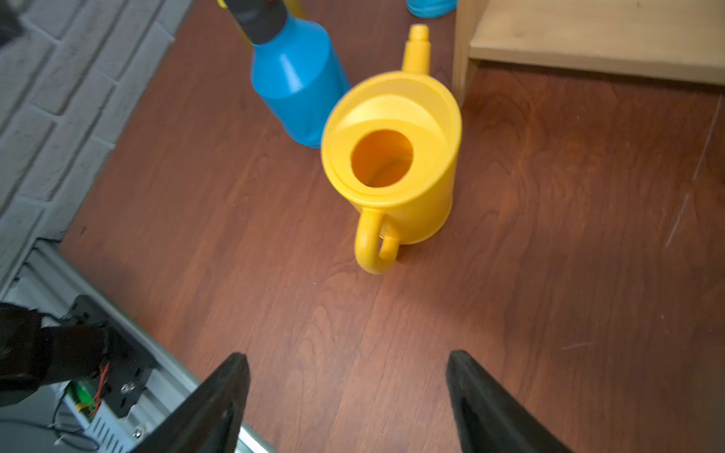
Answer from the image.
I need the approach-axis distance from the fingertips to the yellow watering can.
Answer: Looks like 14.0 centimetres.
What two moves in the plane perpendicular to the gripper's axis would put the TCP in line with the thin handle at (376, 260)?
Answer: Move 1.8 centimetres to the right and 2.1 centimetres down.
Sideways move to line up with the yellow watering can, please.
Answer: My estimate is 3.0 centimetres to the right.
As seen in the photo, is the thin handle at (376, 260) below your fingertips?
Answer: No.
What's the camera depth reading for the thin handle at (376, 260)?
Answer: 19.0 centimetres or so.
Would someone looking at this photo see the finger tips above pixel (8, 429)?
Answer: Yes.
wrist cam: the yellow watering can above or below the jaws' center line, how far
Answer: Target offset 5.6 centimetres up.
